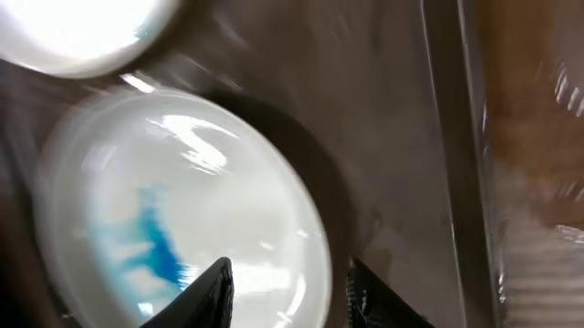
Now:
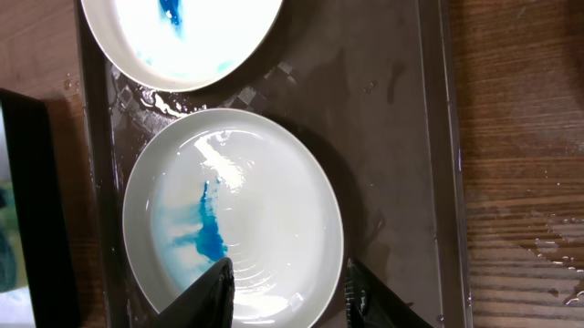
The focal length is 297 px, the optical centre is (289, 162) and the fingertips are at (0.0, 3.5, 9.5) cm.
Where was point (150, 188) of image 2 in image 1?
[79, 203]
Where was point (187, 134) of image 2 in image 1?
[109, 127]
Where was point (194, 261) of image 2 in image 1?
[153, 286]
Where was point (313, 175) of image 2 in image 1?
[280, 172]
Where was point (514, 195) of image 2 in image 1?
[561, 166]
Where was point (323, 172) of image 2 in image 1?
[292, 169]
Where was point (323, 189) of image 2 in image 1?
[295, 189]
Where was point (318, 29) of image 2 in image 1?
out of view
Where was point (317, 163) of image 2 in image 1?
[283, 159]
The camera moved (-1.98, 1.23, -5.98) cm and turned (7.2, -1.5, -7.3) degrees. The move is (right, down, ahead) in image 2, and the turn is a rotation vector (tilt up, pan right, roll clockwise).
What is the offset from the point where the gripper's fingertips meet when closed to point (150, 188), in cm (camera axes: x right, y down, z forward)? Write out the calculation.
Same point in image 1: (79, 203)
Lens distortion: small
With the camera's turn undone = (79, 203) rotated by (-7.2, 1.5, 7.3) degrees = (81, 214)
Disparity in x = 81 − 150 = -69 px
Pixels from centre = 81 − 289 = -208 px
Depth = (focal length × move right − pixels from centre × move ahead) / disparity = (297 × (-1.98) − (-208) × (-5.98)) / (-69) = (-588.06 − 1243.84) / (-69) = -1831.9 / (-69) = 26.5 cm
Right of the camera = (x − centre x) × depth / focal length = (150 − 289) × 26.5 / 297 = -12.4 cm
Down from the camera = (y − centre y) × depth / focal length = (188 − 162) × 26.5 / 297 = 2.3 cm
From the fingertips = (right, down, depth) − fingertips = (-12.4, 2.3, 26.5) − (0.0, 3.5, 9.5) = (-12.4, -1.2, 17.0) cm
Would the fingertips close on that exact spot? no
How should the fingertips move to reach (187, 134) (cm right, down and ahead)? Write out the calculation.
Same point in image 1: (109, 127)
Lens distortion: small
With the camera's turn undone = (109, 127) rotated by (-7.2, 1.5, 7.3) degrees = (125, 143)
Disparity in x = 125 − 187 = -62 px
Pixels from centre = 125 − 289 = -164 px
Depth = (focal length × move right − pixels from centre × move ahead) / disparity = (297 × (-1.98) − (-164) × (-5.98)) / (-62) = (-588.06 − 980.72) / (-62) = -1568.78 / (-62) = 25.3 cm
Right of the camera = (x − centre x) × depth / focal length = (187 − 289) × 25.3 / 297 = -8.7 cm
Down from the camera = (y − centre y) × depth / focal length = (134 − 162) × 25.3 / 297 = -2.4 cm
From the fingertips = (right, down, depth) − fingertips = (-8.7, -2.4, 25.3) − (0.0, 3.5, 9.5) = (-8.7, -5.9, 15.8) cm
Would the fingertips close on that exact spot? no
